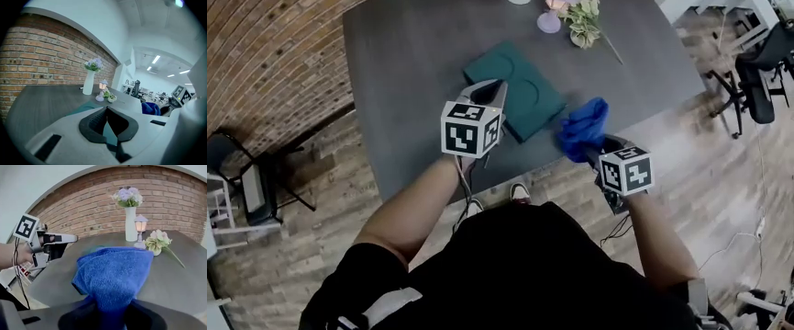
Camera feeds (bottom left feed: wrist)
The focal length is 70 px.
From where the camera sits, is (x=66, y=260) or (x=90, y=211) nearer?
(x=66, y=260)

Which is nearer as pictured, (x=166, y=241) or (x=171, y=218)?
(x=166, y=241)

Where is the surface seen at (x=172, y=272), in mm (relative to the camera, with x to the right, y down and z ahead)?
(266, 87, 202)

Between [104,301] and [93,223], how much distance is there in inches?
33.79

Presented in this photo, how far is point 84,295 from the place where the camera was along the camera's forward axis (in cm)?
21.3

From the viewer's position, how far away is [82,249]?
1.954ft

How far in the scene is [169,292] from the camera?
144 mm

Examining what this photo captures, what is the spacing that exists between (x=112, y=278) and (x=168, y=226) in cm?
93.3

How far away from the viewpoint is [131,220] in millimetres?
478

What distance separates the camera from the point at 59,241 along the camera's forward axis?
0.21 meters

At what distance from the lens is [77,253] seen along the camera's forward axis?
0.54 m

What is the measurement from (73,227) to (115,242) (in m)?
0.64

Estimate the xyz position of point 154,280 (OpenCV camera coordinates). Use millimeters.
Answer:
(176, 109, 201)

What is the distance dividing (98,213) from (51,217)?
69.4cm

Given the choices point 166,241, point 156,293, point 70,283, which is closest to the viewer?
point 156,293

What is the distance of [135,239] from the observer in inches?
20.47

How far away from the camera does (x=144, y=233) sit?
637 mm

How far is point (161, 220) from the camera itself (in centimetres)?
64.2

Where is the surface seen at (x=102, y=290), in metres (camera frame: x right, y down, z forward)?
(-0.002, 0.049, 0.075)

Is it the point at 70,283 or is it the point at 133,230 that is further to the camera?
the point at 133,230

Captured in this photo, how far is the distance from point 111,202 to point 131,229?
0.41 metres

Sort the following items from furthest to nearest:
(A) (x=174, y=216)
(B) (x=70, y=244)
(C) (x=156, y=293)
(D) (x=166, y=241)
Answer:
(B) (x=70, y=244), (A) (x=174, y=216), (D) (x=166, y=241), (C) (x=156, y=293)

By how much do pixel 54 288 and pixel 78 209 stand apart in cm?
82.5
